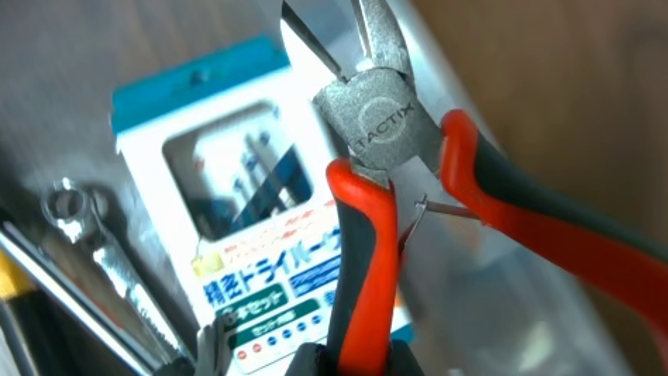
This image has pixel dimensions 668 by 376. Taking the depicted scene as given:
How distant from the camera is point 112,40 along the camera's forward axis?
0.695 ft

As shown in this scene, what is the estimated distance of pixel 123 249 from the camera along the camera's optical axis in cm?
20.2

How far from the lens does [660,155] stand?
0.241 meters

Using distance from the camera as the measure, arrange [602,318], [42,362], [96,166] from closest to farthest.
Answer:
1. [42,362]
2. [96,166]
3. [602,318]

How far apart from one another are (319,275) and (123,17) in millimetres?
147

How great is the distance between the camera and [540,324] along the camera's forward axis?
22.1cm

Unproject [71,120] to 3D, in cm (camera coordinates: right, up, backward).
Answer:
(-11.6, 3.0, -20.5)

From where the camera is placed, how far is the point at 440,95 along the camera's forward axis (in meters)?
0.229

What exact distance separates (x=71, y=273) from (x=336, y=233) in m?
0.116

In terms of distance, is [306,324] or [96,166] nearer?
[306,324]

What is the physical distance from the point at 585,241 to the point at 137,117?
0.167m

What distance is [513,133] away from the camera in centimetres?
23.2

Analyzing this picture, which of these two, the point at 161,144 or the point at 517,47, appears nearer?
the point at 161,144

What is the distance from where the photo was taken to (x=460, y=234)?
221 millimetres

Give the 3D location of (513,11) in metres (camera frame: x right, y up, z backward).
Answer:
(0.094, 0.092, -0.240)

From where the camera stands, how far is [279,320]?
0.182 metres

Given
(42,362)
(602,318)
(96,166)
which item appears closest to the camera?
(42,362)

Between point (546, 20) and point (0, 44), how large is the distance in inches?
10.30

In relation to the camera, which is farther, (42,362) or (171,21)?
(171,21)

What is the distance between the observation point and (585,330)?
0.224 metres

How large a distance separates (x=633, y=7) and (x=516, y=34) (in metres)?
0.073

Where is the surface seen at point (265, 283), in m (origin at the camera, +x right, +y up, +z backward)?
(-0.027, -0.039, -0.183)

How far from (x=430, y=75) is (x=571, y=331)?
14.7cm
